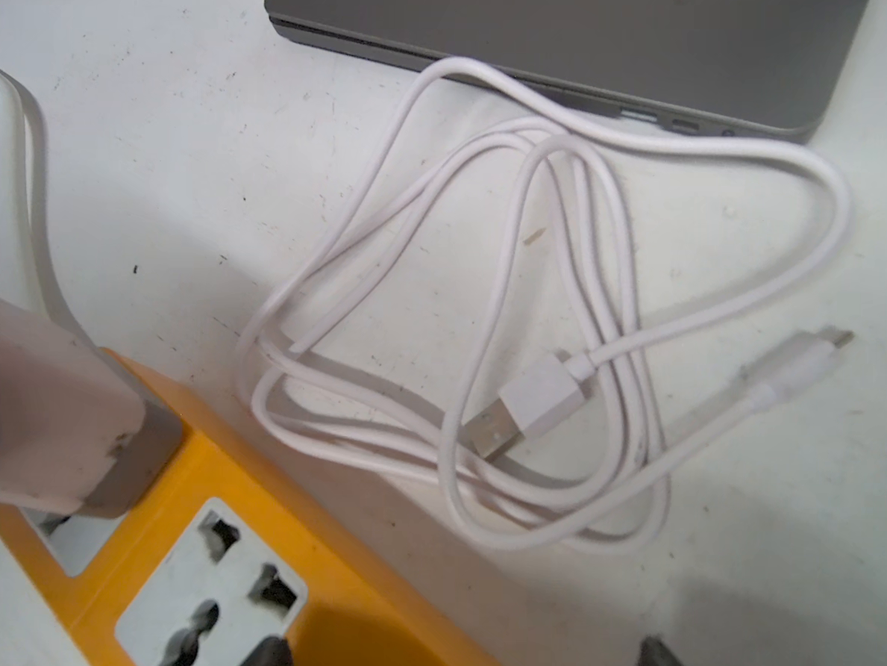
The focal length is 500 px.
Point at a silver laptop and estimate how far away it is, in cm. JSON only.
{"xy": [686, 31], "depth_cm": 15.8}
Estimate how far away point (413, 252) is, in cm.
16.2
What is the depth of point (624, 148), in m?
0.160
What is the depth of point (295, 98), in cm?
20.0
